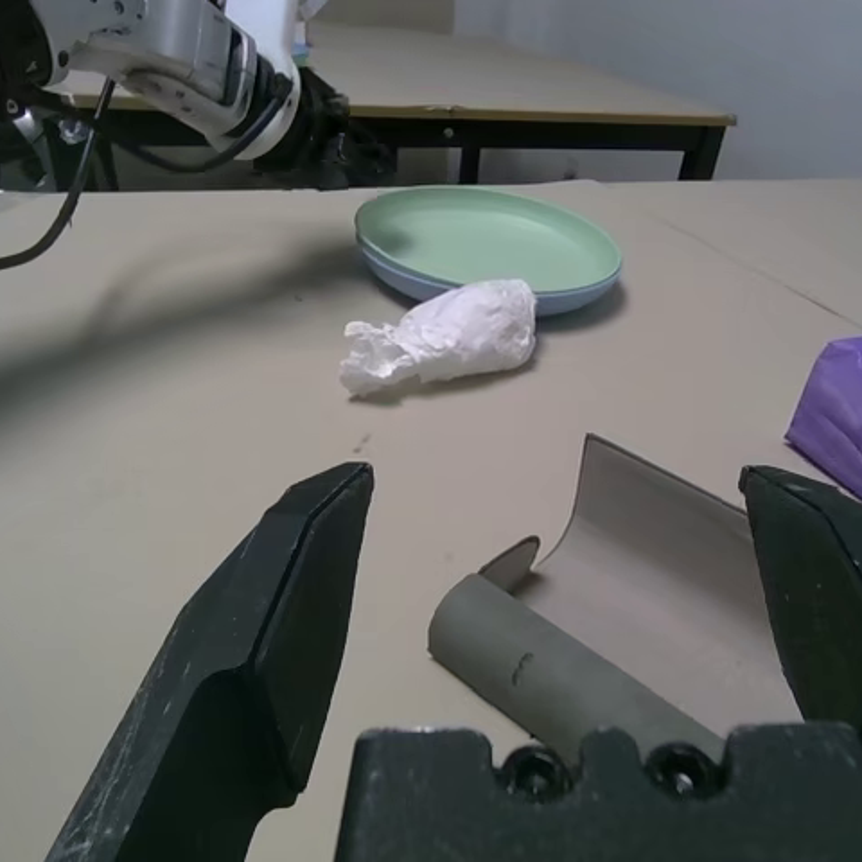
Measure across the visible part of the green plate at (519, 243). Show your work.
Actual size ≈ 18.6 cm
Endpoints: (356, 221), (619, 257)
Size in the image = √((619 - 356)² + (257 - 221)²) = 265 px
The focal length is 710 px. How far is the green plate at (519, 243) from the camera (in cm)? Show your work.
Depth = focal length · actual size / size in the image = 710 · 18.6 / 265 = 49.8 cm
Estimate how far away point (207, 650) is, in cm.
7.8
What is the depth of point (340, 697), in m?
0.21
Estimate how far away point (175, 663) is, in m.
0.08
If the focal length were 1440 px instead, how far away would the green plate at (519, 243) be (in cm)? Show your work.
Depth = focal length · actual size / size in the image = 1440 · 18.6 / 265 = 101.1 cm
